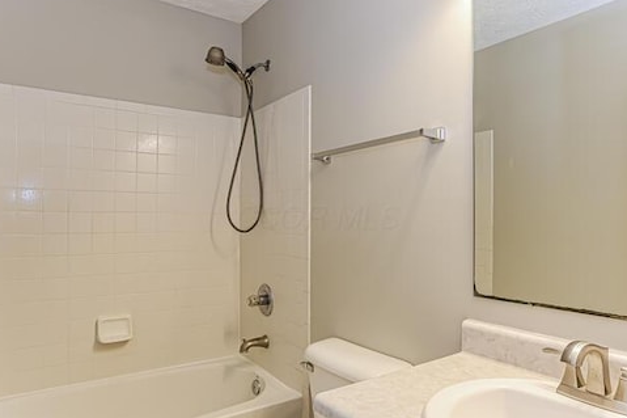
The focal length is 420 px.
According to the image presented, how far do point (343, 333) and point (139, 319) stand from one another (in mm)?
1140

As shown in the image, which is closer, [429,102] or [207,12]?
[429,102]

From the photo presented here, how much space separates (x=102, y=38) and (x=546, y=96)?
2.02 metres

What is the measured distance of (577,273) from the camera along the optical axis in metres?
1.00

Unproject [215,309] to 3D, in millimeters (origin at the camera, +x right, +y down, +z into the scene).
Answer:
(-560, 577, 2407)

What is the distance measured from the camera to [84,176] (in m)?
2.06

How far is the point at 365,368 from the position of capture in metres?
1.37

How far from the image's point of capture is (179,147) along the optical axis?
2.32 metres

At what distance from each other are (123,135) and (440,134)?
5.32 ft

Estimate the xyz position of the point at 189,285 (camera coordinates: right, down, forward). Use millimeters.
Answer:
(-686, 420, 2330)

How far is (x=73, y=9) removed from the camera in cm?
205

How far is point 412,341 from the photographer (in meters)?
1.38

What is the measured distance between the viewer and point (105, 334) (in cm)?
207

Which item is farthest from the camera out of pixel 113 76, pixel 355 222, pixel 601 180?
pixel 113 76

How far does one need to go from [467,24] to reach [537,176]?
19.2 inches

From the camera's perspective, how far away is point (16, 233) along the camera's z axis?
1.91 metres

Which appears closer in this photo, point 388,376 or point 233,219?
point 388,376

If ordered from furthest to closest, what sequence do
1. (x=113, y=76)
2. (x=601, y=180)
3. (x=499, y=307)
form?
(x=113, y=76), (x=499, y=307), (x=601, y=180)

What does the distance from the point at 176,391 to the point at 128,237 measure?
83cm

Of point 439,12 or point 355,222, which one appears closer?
point 439,12

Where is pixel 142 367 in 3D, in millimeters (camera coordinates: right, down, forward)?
(-887, 821, 2180)

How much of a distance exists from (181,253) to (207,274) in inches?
7.5

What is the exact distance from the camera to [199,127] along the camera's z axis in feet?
7.83
